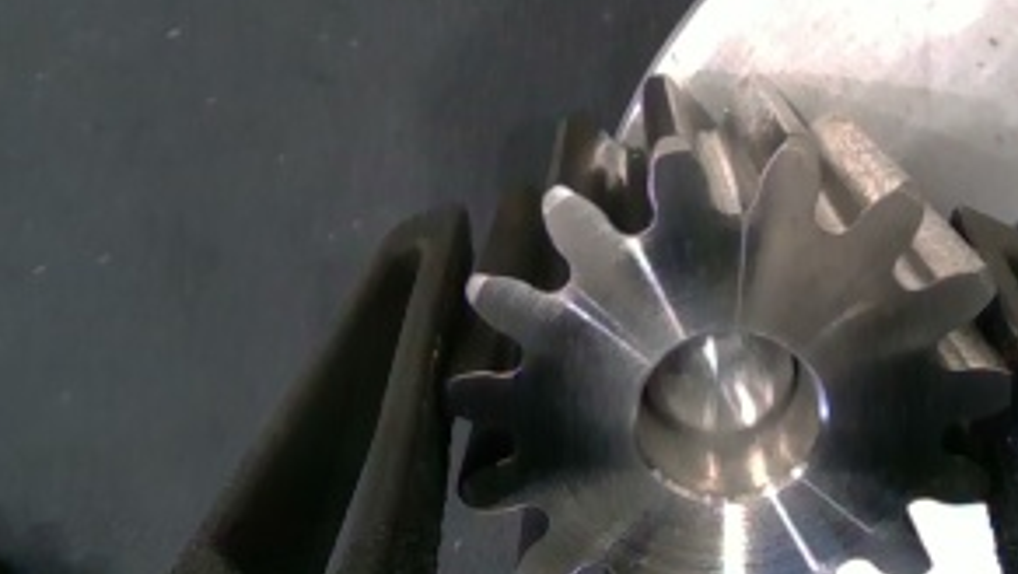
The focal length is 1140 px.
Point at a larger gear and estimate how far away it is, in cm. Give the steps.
Pixel: (743, 386)
Edge pixels: (605, 564), (862, 180)
Span in pixels = sqrt((862 - 605)^2 + (564 - 180)^2) = 462 px
Physical span: about 4.3 cm
Depth = focal length * physical span / span in pixels = 1140 * 4.3 / 462 = 10.6 cm
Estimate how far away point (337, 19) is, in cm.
12.9
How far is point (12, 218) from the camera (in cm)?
13.9
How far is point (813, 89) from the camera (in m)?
0.12
